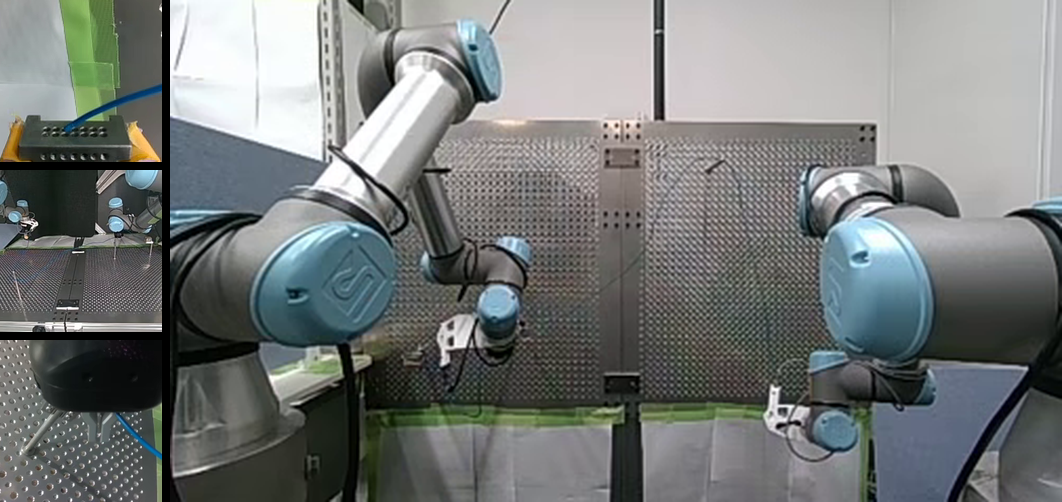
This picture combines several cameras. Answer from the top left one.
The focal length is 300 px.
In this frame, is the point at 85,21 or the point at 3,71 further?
the point at 3,71

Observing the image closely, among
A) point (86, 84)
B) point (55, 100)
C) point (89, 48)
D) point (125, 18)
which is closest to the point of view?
point (125, 18)

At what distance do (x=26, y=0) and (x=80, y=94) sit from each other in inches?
3.77

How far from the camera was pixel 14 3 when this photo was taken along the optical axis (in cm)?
25.5

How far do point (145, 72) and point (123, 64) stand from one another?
0.063 ft

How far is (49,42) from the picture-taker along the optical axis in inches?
10.37

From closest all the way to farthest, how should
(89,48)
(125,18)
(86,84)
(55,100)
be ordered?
(125,18) → (89,48) → (86,84) → (55,100)

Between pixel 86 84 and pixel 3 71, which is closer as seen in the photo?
pixel 86 84

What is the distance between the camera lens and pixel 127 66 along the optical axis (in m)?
0.254

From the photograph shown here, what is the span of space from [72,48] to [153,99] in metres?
0.083

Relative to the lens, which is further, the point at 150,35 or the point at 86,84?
the point at 86,84

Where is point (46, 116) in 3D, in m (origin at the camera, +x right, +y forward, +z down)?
(-0.036, 0.317, 0.038)

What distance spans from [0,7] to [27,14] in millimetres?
27

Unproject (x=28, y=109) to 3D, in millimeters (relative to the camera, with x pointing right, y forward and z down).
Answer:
(-56, 322, 31)

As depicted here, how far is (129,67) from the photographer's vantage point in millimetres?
254

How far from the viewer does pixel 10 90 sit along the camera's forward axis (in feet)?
1.040

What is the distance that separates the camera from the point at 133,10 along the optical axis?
8.92 inches

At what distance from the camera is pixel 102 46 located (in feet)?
0.815

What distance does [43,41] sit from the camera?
265 millimetres

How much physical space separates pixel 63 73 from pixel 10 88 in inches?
2.79

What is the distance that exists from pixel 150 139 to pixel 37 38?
0.464 ft

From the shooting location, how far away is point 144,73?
25.4cm

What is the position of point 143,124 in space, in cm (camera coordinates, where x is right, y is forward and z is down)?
(5.8, 28.5, 4.0)
